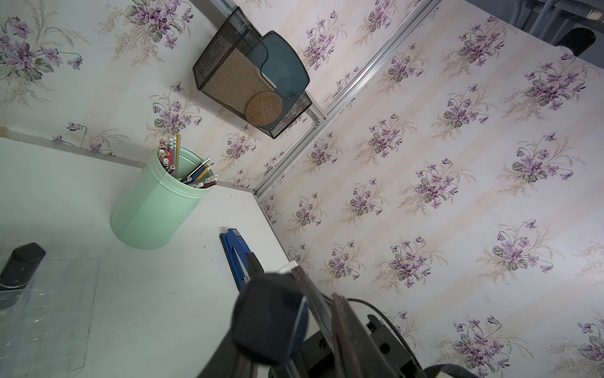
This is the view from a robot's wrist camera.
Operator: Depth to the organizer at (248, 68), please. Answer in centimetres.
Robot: Approximately 43.6 cm.
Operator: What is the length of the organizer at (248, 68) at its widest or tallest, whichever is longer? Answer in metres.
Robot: Estimated 0.272 m.
